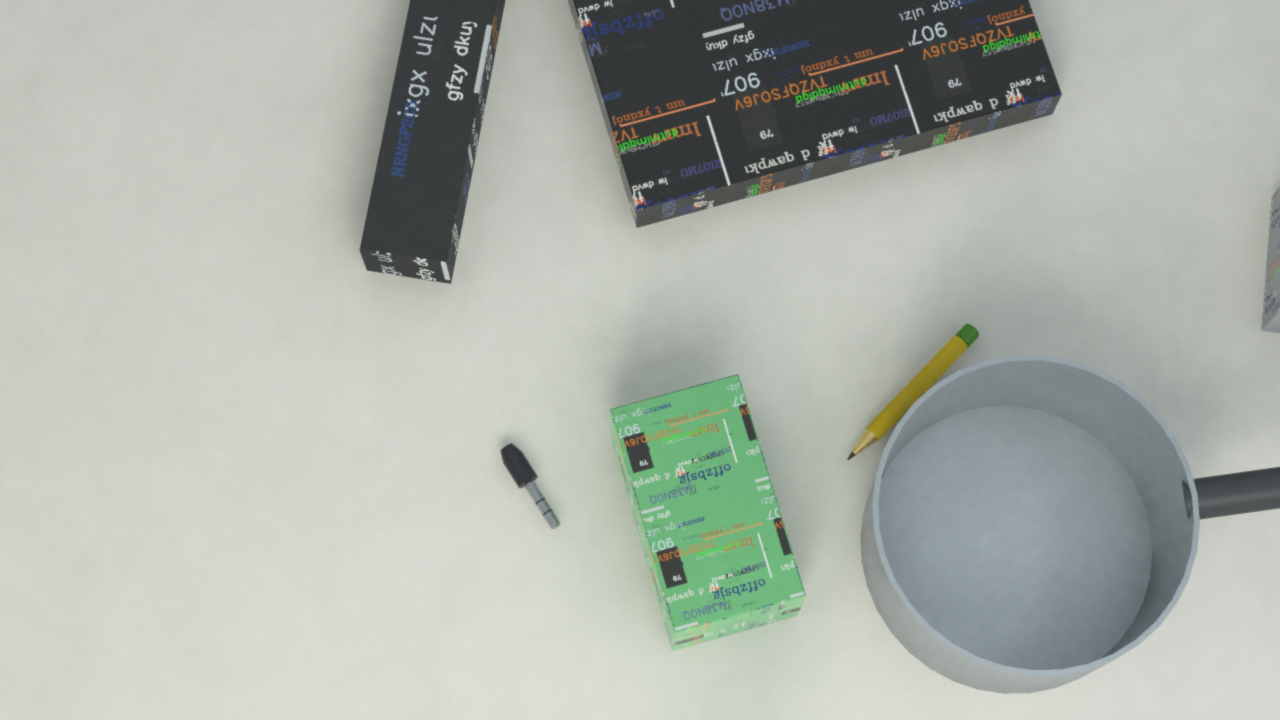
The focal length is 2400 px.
The photo places the plug near (527,481) at a depth of four feet.
The photo places the box near (706,512) at a depth of four feet.
The photo places the pen near (916,388) at a depth of four feet.
The photo places the point at (945,5) at a depth of five feet.
The photo places the pot near (1036,523) at a depth of four feet.
The photo places the point at (1265,323) at a depth of four feet.
The camera depth at the point at (708,665) is four feet.
